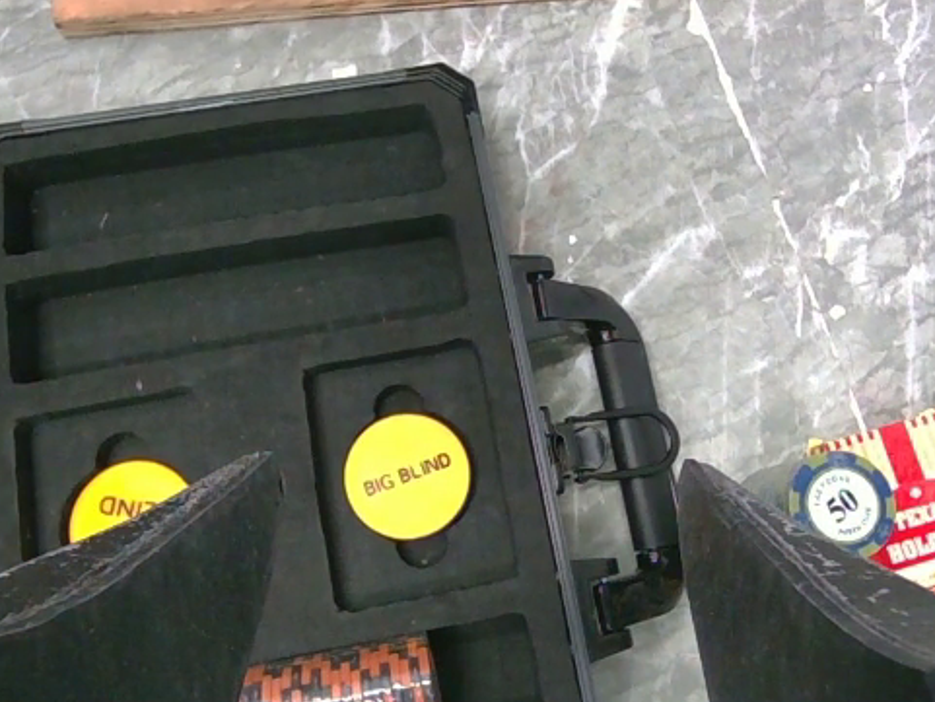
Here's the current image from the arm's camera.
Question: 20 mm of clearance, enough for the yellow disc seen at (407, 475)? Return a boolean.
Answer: false

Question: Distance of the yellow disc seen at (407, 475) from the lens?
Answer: about 12.7 in

